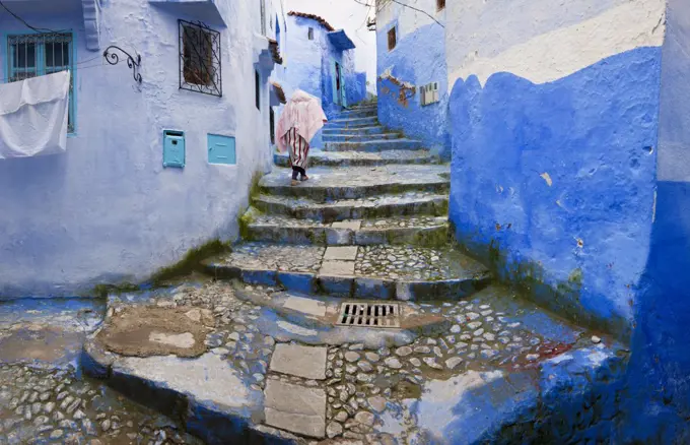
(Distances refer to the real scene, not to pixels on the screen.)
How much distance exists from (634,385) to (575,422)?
485 millimetres

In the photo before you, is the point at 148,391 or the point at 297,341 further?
the point at 297,341

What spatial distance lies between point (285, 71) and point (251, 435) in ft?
45.2

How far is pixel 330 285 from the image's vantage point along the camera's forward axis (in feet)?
15.6

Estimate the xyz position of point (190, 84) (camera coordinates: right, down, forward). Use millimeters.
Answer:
(-1731, -1538, 5172)

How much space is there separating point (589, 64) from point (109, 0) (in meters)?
4.48

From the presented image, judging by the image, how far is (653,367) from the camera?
3193 mm

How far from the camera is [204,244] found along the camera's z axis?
534cm

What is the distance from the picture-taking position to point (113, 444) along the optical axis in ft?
10.1

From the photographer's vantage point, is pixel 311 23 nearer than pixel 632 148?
No

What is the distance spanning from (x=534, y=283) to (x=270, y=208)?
12.3 ft

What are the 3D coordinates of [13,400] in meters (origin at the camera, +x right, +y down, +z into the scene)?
(-2.38, 1.28, 3.32)

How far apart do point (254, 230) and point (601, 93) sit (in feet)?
13.5

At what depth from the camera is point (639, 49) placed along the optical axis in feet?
9.98

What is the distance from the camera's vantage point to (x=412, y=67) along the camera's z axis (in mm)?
11562

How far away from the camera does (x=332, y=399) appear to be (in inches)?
132

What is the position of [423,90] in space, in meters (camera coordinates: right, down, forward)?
(1.89, -3.16, 11.12)

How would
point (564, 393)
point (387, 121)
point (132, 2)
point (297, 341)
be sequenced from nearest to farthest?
point (564, 393) → point (297, 341) → point (132, 2) → point (387, 121)

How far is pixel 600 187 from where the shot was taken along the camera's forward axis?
339cm

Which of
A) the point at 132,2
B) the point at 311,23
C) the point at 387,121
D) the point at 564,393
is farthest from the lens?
the point at 311,23

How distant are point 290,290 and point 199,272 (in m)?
1.13

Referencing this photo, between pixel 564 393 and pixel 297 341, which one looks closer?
pixel 564 393

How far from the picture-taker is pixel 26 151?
4426mm
